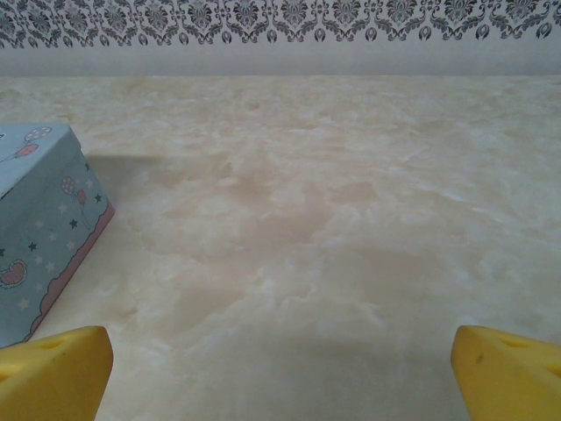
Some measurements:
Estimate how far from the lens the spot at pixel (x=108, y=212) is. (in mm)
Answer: 266 mm
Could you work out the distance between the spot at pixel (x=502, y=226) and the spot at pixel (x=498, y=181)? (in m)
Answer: 0.051 m
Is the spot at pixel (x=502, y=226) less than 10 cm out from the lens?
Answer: no
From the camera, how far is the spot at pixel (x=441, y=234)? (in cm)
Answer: 23.1 cm
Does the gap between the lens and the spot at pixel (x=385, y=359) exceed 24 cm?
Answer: no
